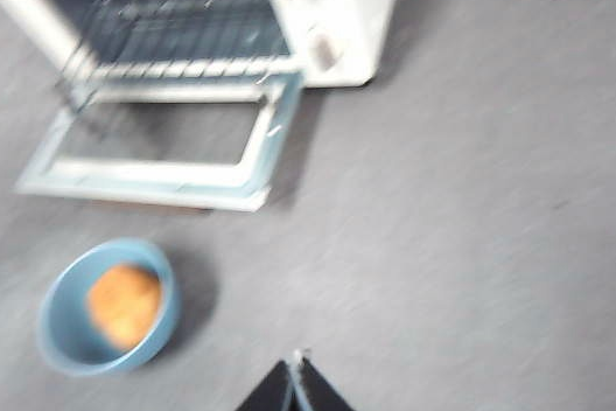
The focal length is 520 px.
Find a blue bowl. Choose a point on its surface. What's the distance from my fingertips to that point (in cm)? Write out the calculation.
Where the fingertips would meet: at (296, 371), depth ≈ 13.4 cm
Blue bowl: at (71, 342), depth ≈ 46.3 cm
Forward = object depth - fingertip depth = 46.3 - 13.4 = 32.9 cm
Right of the fingertips ≈ -19.8 cm
Down from the fingertips ≈ 3.8 cm
Distance = √(forward² + right² + down²) = √(32.9² + (-19.8)² + 3.8²) = 38.6 cm
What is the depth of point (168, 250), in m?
0.525
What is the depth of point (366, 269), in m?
0.449
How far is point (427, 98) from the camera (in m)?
0.511
